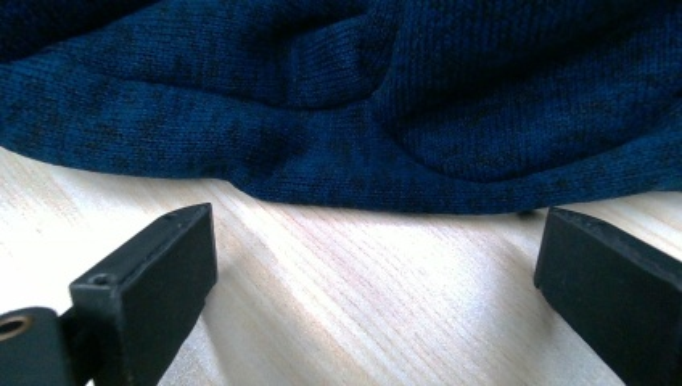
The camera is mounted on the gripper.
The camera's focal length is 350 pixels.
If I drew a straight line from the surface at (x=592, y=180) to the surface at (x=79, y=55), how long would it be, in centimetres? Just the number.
16.0

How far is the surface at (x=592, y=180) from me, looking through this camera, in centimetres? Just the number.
10.1

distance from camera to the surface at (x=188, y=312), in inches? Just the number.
2.8

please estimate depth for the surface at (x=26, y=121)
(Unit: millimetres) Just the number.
104

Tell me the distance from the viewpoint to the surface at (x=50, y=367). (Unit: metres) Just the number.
0.043

